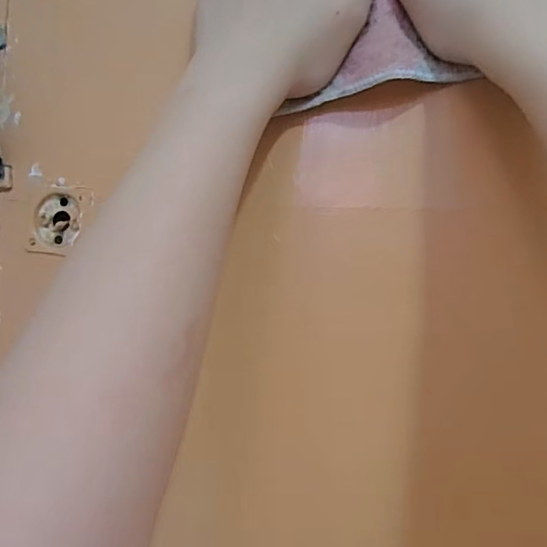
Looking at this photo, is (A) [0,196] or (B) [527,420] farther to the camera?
(A) [0,196]

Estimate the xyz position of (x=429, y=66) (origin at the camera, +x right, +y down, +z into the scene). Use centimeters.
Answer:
(7.3, -9.8, 25.3)

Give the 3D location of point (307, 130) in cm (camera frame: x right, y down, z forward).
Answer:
(1.7, -7.3, 27.1)

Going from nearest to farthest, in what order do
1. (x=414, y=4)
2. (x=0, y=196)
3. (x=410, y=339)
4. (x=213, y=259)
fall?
(x=213, y=259) → (x=414, y=4) → (x=410, y=339) → (x=0, y=196)

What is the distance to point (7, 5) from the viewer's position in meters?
0.30

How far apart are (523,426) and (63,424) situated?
8.28 inches

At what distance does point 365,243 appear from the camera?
0.907ft

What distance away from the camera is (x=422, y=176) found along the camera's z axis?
0.868 feet

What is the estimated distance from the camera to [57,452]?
131 millimetres

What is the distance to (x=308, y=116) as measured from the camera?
0.883 ft

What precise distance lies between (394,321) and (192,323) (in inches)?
5.43

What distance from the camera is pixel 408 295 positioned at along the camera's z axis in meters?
0.27

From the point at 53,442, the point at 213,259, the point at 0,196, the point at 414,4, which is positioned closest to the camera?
the point at 53,442

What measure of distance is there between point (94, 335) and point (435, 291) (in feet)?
0.58

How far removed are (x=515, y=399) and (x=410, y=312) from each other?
2.38 inches

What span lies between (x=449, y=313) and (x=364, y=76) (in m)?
0.12

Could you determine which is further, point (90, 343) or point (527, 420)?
point (527, 420)

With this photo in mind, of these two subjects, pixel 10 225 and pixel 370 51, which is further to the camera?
pixel 10 225

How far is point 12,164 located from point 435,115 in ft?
0.77

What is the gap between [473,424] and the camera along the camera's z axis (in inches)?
10.33

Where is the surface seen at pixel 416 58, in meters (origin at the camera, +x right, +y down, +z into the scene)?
(0.066, -0.100, 0.249)

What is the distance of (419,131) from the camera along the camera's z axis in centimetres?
26.1

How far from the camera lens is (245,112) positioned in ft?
0.69
